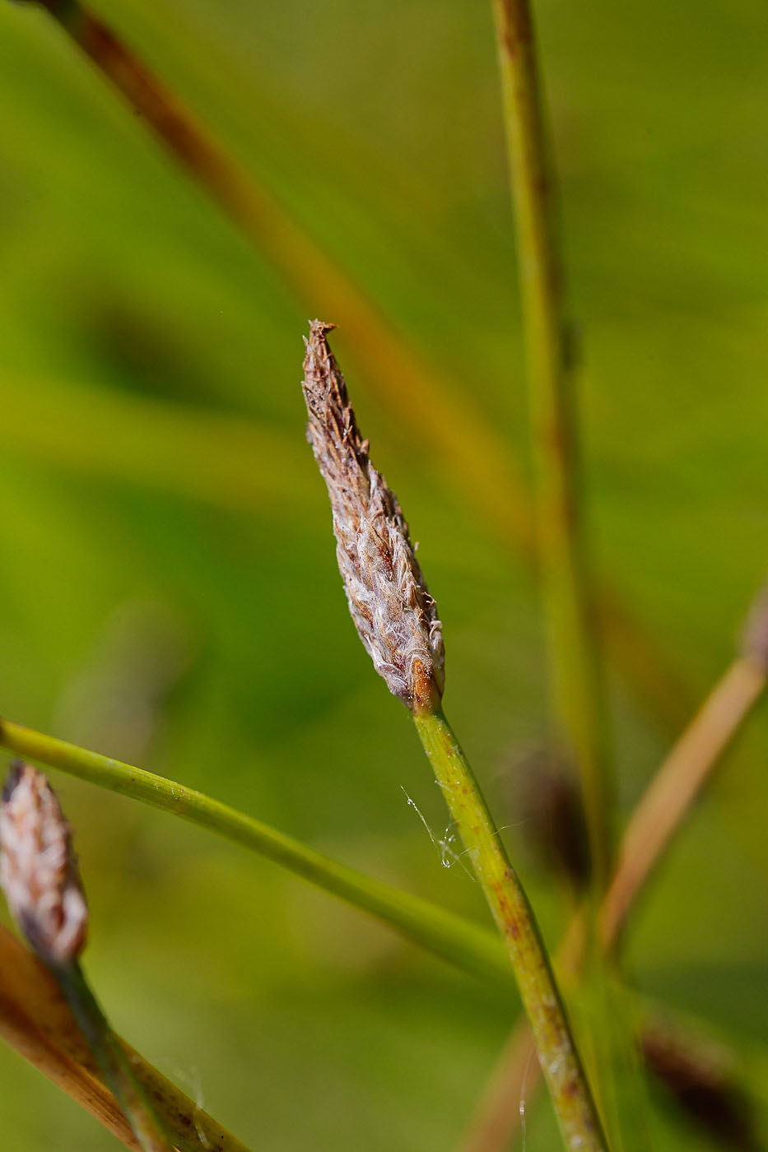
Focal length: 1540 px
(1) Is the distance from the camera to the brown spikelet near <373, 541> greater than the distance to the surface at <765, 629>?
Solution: no
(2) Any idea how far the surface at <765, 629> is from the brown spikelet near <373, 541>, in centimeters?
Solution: around 3.0cm
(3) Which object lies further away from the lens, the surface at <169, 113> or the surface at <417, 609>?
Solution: the surface at <169, 113>
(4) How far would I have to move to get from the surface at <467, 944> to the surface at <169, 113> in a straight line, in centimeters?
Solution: around 4.7cm
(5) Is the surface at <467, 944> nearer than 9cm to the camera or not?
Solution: yes
